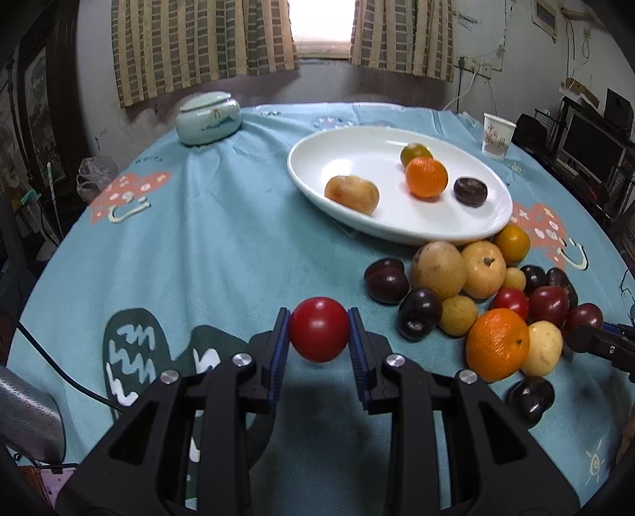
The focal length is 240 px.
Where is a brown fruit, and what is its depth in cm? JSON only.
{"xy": [351, 195], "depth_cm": 18.5}
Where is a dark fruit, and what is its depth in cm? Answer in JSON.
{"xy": [470, 191], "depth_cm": 21.9}
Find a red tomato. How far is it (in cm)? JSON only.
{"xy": [318, 334], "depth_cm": 10.3}
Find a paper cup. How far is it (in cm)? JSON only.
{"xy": [498, 136], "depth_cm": 32.9}
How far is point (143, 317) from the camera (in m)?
0.142
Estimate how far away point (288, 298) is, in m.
0.162
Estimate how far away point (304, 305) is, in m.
0.113
